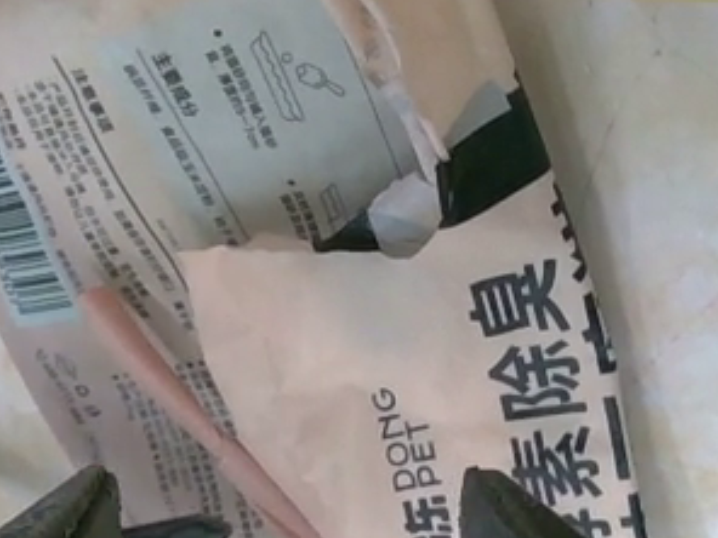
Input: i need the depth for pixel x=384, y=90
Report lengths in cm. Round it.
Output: 22 cm
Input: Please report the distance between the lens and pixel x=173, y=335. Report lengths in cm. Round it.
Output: 29 cm
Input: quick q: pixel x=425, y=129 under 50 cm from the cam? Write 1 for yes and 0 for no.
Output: 1
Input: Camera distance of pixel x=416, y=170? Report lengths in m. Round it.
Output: 0.24 m
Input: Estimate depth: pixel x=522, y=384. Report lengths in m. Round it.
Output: 0.25 m
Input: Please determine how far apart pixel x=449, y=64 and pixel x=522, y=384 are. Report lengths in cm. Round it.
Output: 8 cm
